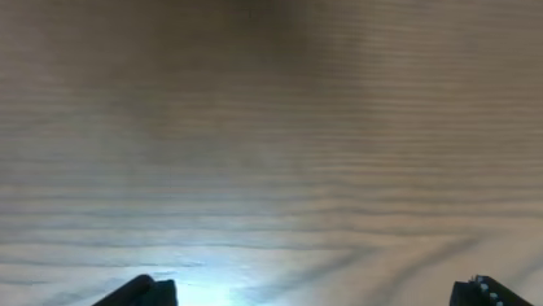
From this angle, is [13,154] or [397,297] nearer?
[13,154]

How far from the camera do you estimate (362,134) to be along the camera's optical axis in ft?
0.815

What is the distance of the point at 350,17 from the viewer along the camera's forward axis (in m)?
0.245

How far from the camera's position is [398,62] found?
252 mm

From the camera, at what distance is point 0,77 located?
21.1 centimetres

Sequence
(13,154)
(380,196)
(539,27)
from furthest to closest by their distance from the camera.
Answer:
(539,27), (380,196), (13,154)

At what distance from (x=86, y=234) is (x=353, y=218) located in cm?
14.4

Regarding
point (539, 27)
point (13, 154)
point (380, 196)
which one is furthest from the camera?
point (539, 27)

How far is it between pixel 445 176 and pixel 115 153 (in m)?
0.194

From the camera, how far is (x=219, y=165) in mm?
233

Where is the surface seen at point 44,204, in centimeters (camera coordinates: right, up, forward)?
(-11.0, -2.5, 21.7)

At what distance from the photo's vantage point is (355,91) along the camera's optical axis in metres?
0.247

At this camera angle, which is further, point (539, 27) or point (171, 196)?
point (539, 27)

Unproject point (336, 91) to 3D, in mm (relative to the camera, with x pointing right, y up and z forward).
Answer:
(39, 36, 245)

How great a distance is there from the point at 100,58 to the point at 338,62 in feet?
0.417

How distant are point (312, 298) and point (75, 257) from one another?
0.422ft

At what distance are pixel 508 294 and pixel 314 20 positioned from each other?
0.637 ft

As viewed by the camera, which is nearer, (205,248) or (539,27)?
(205,248)

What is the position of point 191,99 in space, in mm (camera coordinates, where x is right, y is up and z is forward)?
(-42, 28, 229)

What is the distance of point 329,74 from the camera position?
0.799ft

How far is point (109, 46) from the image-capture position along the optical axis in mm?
220

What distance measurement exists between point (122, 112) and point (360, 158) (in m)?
0.134

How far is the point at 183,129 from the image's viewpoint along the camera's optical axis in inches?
8.99
